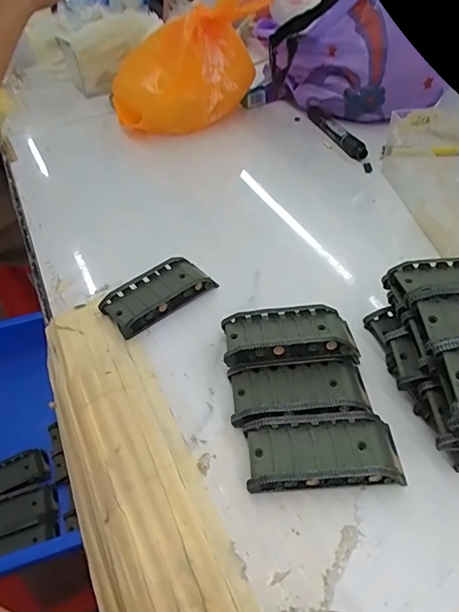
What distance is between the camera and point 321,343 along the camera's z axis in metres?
0.319

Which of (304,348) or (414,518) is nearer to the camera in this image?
(414,518)

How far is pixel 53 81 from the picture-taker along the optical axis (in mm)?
758

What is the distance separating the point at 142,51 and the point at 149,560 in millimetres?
556

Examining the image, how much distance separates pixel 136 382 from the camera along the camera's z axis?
1.098 ft

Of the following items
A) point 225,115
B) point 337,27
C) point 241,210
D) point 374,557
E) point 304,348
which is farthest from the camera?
point 241,210

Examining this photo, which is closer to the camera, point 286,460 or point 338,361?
point 286,460

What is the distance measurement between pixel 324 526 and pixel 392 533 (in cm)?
3.9

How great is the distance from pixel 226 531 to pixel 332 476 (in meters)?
0.071

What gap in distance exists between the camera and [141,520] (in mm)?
262

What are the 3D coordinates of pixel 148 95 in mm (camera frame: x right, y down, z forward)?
(-101, -261, 554)

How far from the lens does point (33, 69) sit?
0.825 metres

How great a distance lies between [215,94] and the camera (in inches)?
23.33

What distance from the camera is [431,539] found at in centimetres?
25.9

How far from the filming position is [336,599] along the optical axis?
238 millimetres

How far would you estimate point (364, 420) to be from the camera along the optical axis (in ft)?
0.968

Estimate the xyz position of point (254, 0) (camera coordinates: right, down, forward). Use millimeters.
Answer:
(30, -361, 530)

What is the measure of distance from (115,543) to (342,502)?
137mm

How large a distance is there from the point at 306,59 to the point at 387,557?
60.8 centimetres

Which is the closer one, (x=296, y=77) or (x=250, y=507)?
(x=250, y=507)

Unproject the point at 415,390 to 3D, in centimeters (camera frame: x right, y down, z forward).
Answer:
(12.6, 5.7, 30.3)

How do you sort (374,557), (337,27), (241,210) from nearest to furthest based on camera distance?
(374,557)
(337,27)
(241,210)

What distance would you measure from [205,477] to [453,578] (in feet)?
0.489
